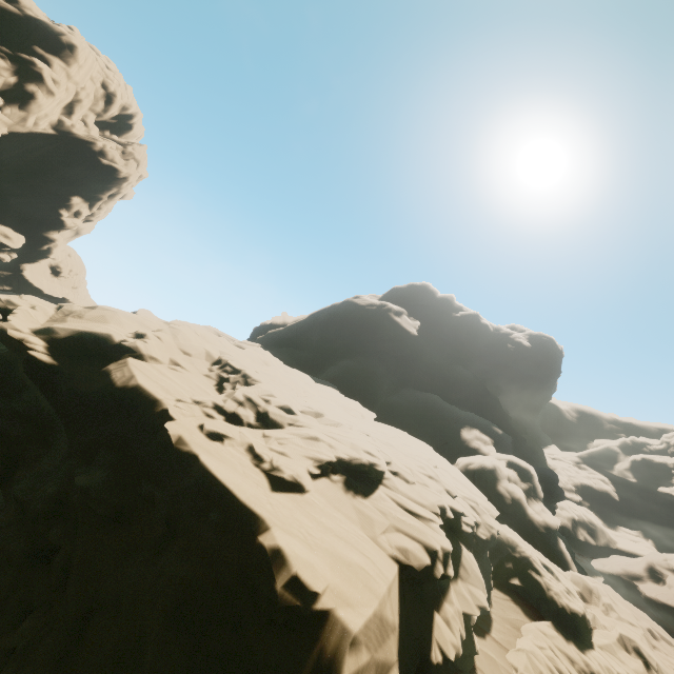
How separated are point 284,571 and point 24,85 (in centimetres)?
5737

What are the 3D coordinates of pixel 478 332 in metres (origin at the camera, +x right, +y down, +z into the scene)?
(25.17, -0.84, 59.88)

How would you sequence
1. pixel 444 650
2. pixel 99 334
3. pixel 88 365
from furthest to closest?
1. pixel 99 334
2. pixel 88 365
3. pixel 444 650

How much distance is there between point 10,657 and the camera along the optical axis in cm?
864

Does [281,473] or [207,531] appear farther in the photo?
[281,473]

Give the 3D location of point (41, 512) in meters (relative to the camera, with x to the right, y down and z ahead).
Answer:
(-10.09, 5.99, 11.51)

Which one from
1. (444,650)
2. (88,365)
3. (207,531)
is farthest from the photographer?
(88,365)

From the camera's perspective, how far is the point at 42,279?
57.9 metres

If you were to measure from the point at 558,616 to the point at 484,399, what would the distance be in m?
36.0

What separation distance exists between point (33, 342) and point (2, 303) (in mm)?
4986

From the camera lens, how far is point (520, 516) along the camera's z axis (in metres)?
26.5

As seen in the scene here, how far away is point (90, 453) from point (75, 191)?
59.0m

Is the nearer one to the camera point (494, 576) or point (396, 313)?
point (494, 576)

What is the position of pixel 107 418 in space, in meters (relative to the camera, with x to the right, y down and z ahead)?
(-8.85, 3.15, 13.02)

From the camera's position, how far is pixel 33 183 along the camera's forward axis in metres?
48.6

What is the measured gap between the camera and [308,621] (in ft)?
26.4

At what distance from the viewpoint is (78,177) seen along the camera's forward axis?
51.8m

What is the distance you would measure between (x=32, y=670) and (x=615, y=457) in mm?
83724

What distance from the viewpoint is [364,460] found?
14.4 metres

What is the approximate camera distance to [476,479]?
27.6 metres

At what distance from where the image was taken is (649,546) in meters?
47.4

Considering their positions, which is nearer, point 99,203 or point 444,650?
point 444,650

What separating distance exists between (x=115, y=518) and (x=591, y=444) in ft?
322
